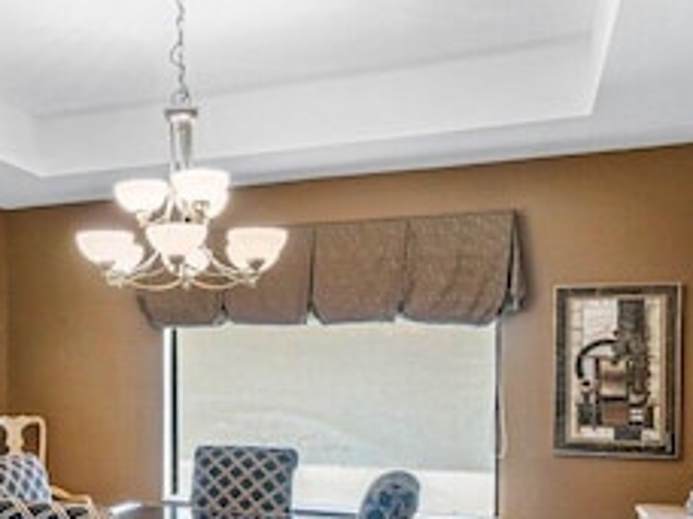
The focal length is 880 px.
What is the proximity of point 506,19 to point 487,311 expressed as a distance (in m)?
1.43

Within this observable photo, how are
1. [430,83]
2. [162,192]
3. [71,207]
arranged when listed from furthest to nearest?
[71,207] > [430,83] > [162,192]

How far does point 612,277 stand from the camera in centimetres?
474

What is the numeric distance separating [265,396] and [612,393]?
1.75 meters

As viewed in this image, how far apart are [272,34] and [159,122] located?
99 centimetres

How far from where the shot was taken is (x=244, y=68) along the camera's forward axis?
4.28 metres

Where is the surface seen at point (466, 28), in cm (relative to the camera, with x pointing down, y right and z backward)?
(-93, 44, -404)

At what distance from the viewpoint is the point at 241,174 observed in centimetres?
491

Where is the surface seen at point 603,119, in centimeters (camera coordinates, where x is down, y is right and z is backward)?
(-57, 103, -431)

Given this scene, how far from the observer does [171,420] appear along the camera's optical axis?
16.9 feet

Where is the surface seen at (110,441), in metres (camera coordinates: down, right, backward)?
(1.11, -1.42, -5.12)

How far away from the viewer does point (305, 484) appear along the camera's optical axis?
4.98 meters

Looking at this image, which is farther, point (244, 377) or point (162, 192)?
point (244, 377)

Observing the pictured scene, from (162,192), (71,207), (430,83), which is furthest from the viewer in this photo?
(71,207)

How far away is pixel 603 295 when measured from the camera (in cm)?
473

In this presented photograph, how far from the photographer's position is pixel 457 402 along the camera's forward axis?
491 cm

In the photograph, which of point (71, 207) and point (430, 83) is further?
point (71, 207)

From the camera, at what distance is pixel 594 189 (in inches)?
190

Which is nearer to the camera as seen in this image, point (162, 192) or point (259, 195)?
point (162, 192)

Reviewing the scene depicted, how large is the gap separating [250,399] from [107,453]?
95 centimetres

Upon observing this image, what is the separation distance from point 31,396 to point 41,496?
6.47 ft

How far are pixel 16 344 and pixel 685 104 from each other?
375 cm

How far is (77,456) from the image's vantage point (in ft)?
16.9
